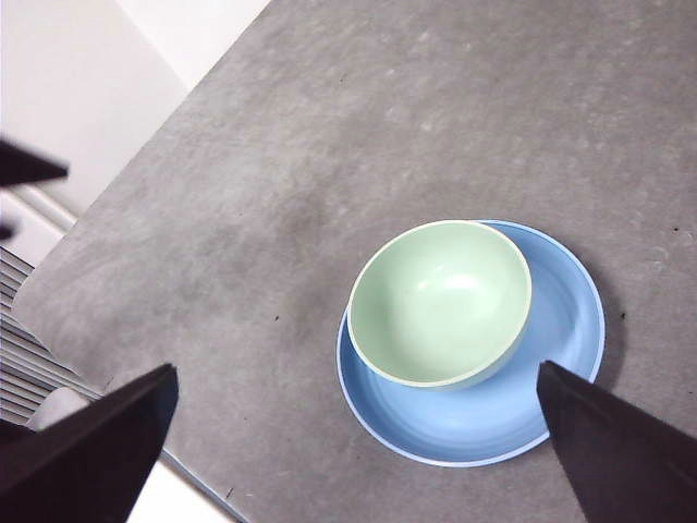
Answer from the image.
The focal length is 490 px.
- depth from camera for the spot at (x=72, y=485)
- roughly 0.08m
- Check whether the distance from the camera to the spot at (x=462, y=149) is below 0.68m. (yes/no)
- yes
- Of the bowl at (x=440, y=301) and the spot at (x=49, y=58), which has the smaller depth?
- the bowl at (x=440, y=301)
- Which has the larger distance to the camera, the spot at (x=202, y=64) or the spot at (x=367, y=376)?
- the spot at (x=202, y=64)
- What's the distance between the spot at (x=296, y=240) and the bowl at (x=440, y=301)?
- roughly 0.19m
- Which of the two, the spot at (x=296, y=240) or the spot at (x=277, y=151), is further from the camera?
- the spot at (x=277, y=151)
